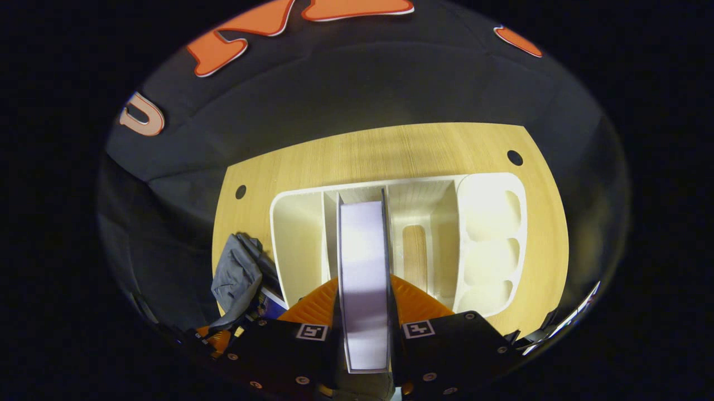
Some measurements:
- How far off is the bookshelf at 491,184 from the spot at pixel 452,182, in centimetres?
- 5.4 centimeters
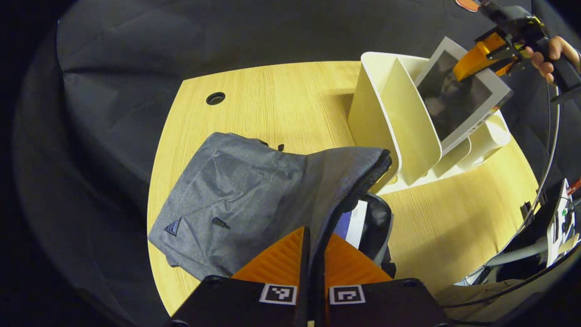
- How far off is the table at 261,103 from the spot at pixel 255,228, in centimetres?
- 36.4 centimeters
